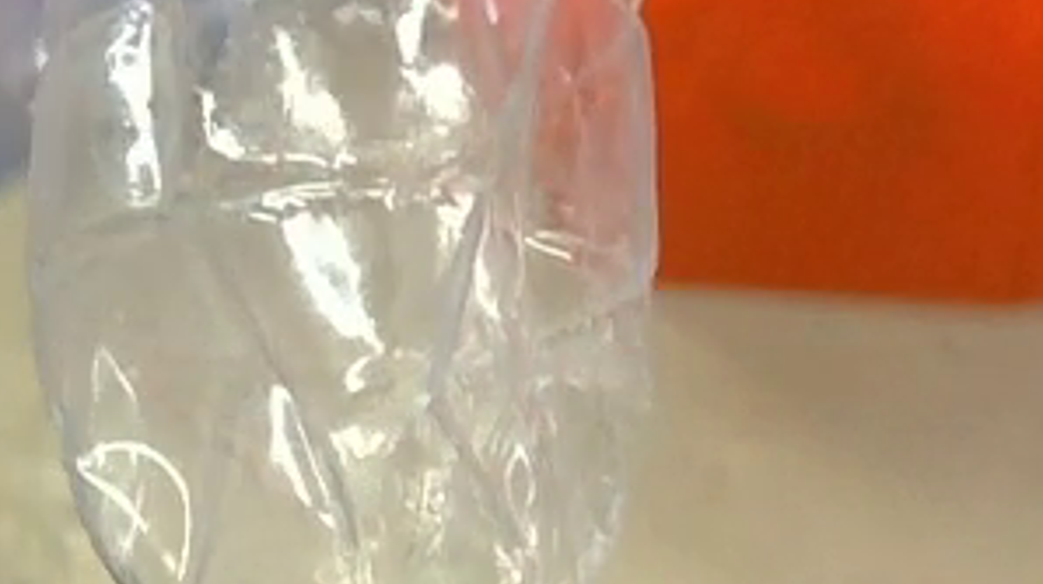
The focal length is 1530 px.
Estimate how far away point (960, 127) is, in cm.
52.7
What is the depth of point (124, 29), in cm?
13.4
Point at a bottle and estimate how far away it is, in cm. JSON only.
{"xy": [344, 201], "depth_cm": 12.6}
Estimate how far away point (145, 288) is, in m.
0.131
